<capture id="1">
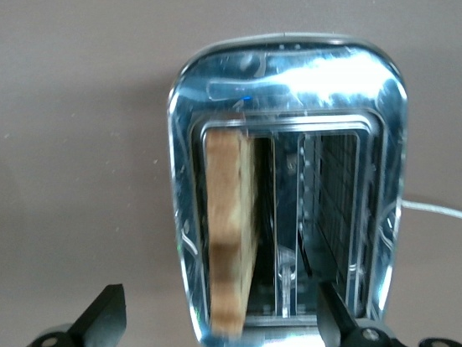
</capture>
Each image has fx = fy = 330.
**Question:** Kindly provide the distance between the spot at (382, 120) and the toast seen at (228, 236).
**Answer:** 115 mm or so.

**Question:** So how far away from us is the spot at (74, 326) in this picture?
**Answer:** The camera is 118 mm from the spot at (74, 326).

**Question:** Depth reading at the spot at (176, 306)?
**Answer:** 469 mm.

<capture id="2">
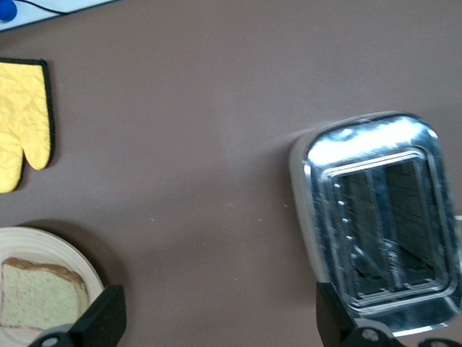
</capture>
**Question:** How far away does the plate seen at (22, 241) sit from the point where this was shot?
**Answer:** The depth is 545 mm.

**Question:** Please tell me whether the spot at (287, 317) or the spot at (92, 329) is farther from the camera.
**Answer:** The spot at (287, 317) is more distant.

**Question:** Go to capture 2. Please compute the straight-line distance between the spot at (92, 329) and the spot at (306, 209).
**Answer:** Just about 288 mm.

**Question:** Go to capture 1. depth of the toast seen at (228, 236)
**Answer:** Close to 177 mm.

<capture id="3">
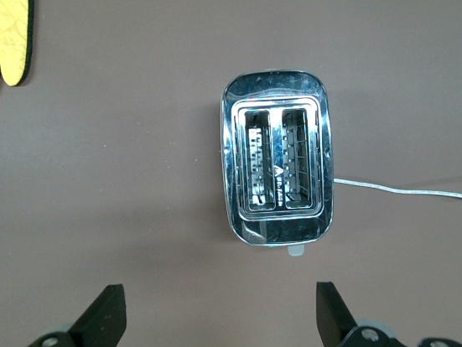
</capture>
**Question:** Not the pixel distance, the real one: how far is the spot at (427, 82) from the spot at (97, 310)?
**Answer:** approx 684 mm

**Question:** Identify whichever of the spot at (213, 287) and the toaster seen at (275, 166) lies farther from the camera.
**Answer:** It would be the spot at (213, 287).

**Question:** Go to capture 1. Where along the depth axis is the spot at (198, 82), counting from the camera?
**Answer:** Its depth is about 193 mm.

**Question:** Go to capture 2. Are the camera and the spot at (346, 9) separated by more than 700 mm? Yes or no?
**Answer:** no

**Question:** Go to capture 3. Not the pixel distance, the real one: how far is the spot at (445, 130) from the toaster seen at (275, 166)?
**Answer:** Just about 397 mm.

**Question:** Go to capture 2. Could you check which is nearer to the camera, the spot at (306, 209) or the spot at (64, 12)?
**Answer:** Pretty sure it's the spot at (306, 209).

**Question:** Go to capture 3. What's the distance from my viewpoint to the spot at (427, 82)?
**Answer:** The camera is 606 mm from the spot at (427, 82).

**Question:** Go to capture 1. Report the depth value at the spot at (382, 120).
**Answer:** Around 191 mm.

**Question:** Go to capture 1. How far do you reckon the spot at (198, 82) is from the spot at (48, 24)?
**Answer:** roughly 265 mm

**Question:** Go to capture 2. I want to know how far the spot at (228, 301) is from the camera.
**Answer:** Depth: 555 mm.

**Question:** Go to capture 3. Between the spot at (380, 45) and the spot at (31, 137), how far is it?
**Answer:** 701 mm or so.

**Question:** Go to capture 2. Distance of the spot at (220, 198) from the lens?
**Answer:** About 543 mm from the camera.

